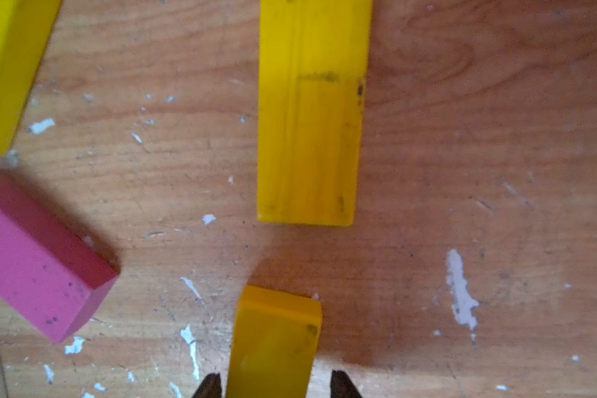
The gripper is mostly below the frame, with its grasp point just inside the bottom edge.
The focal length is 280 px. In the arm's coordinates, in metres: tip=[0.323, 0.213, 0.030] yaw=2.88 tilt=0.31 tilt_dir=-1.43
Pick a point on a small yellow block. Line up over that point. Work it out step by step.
Small yellow block: pixel (276, 332)
Spot straight below the gripper: (279, 388)
Gap right in the image ≈ -0.001 m
Gap up in the image ≈ 0.019 m
Image right, in the arm's axes = (cos(yaw), sin(yaw)) = (cos(2.88), sin(2.88)) = (-0.966, 0.259)
Image up, in the arm's axes = (-sin(yaw), cos(yaw)) = (-0.259, -0.966)
Move = gap right · image right + gap up · image up = -0.001 · (-0.966, 0.259) + 0.019 · (-0.259, -0.966) = (-0.004, -0.019) m
New position = tip + move = (0.323, 0.213) + (-0.004, -0.019) = (0.319, 0.194) m
Distance to move = √((-0.004)² + (-0.019)²) = 0.019 m
Lined up to begin with (within 0.02 m)? 0.019 < 0.02, so yes
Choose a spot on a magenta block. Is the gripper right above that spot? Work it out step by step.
Magenta block: pixel (17, 253)
Spot straight below the gripper: (279, 388)
Gap right in the image ≈ -0.092 m
Gap up in the image ≈ 0.041 m
Image right, in the arm's axes = (cos(yaw), sin(yaw)) = (cos(2.88), sin(2.88)) = (-0.966, 0.259)
Image up, in the arm's axes = (-sin(yaw), cos(yaw)) = (-0.259, -0.966)
Move = gap right · image right + gap up · image up = -0.092 · (-0.966, 0.259) + 0.041 · (-0.259, -0.966) = (0.078, -0.063) m
New position = tip + move = (0.323, 0.213) + (0.078, -0.063) = (0.401, 0.150) m
Distance to move = √(0.078² + (-0.063)²) = 0.100 m
Lined up (within 0.02 m)? 0.100 ≥ 0.02, so no
